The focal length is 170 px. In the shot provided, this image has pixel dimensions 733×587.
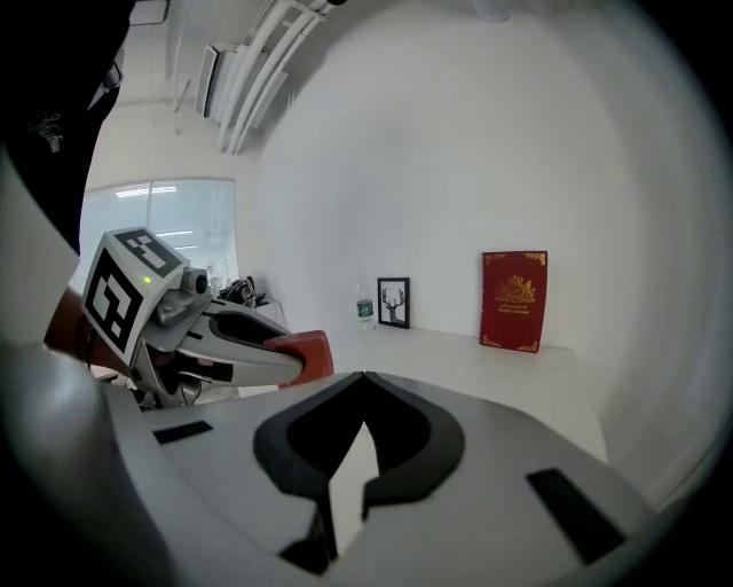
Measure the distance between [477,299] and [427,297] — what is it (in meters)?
0.17

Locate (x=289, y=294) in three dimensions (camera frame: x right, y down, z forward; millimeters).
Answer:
(-690, 44, 1435)

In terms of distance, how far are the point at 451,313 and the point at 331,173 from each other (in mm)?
906

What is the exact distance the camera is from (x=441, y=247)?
53.7cm

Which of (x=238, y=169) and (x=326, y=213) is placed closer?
(x=326, y=213)

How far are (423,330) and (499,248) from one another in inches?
14.98

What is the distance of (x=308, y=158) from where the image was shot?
3.155 ft

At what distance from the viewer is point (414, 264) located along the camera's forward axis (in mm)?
617

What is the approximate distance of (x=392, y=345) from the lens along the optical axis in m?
0.54

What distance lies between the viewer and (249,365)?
0.10m

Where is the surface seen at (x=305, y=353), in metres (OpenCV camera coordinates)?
(-0.056, 0.058, 0.144)

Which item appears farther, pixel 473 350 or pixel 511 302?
pixel 473 350

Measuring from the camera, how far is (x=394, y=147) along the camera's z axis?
56.4 cm

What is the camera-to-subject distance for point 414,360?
0.43 metres

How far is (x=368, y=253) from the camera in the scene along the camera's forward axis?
2.474 ft

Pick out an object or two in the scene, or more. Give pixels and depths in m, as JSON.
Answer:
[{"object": "meat", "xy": [306, 351], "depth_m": 0.145}]

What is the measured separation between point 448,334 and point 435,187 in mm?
500
